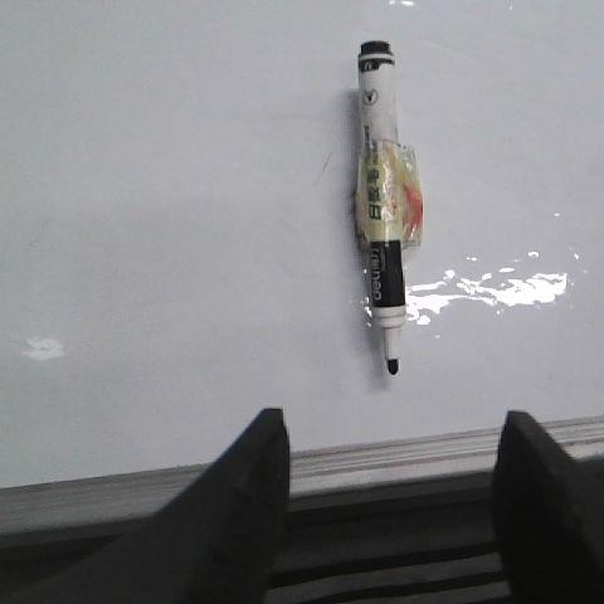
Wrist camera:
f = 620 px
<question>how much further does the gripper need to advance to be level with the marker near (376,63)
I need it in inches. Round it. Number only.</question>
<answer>7</answer>
